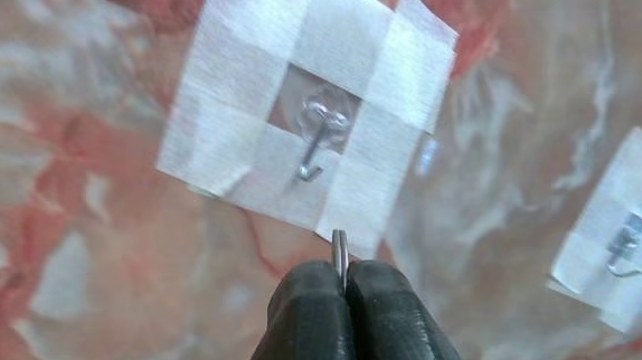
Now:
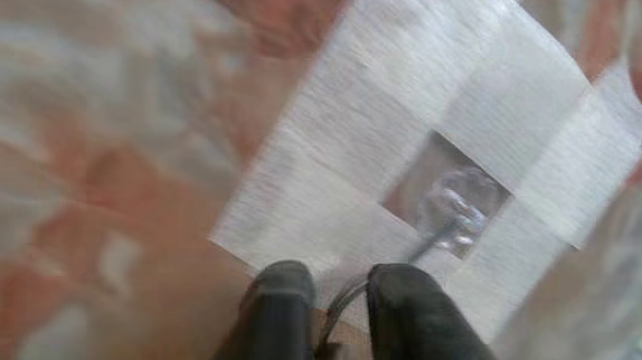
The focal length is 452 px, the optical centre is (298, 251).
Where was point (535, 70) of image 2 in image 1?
[350, 9]
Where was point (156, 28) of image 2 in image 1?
[86, 30]
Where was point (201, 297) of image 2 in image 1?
[160, 212]
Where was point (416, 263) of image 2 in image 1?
[309, 162]
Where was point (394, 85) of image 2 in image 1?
[253, 37]
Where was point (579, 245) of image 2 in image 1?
[431, 130]
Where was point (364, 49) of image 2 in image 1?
[226, 18]
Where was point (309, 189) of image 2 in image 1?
[215, 120]
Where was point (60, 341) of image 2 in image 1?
[69, 260]
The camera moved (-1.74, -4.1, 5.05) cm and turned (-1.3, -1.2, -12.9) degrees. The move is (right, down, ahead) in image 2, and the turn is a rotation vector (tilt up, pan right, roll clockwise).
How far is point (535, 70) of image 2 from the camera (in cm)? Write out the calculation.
Match in image 1: (350, 9)
Lens distortion: small
Without the rotation = (350, 9) rotated by (1.3, 1.2, 12.9) degrees = (415, 14)
Shift in x = 415 - 535 = -120 px
Pixels from centre = 415 - 298 = 117 px
Depth = (focal length * move right - pixels from centre * move ahead) / shift = (452 * (-1.74) - 117 * 5.05) / (-120) = (-786.48 - 590.85) / (-120) = -1377.33 / (-120) = 11.5 cm
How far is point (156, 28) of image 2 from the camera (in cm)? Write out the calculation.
Match in image 1: (86, 30)
Lens distortion: small
Without the rotation = (86, 30) rotated by (1.3, 1.2, 12.9) degrees = (151, -22)
Shift in y = -22 - 28 = -50 px
Pixels from centre = -22 - 251 = -273 px
Depth = (focal length * move down - pixels from centre * move ahead) / shift = (452 * (-4.1) - (-273) * 5.05) / (-50) = (-1853.2 - (-1378.65)) / (-50) = -474.55 / (-50) = 9.5 cm
